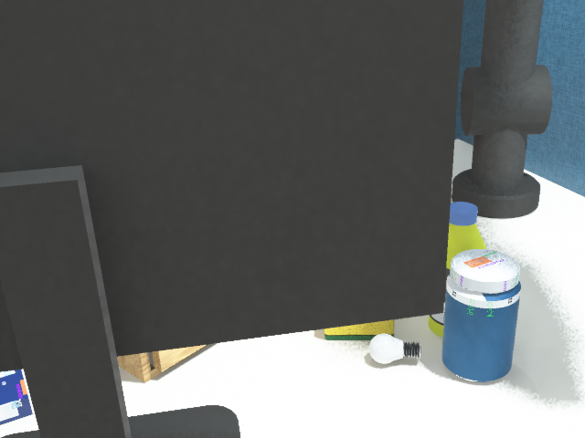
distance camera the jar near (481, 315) About 60.3 cm
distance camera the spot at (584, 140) About 100.1 cm
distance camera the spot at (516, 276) About 60.0 cm
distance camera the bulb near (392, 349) About 65.7 cm
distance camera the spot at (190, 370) About 67.5 cm
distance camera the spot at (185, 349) About 67.1 cm
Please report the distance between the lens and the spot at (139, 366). About 65.3 cm
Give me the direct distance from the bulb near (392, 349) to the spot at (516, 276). About 14.0 cm
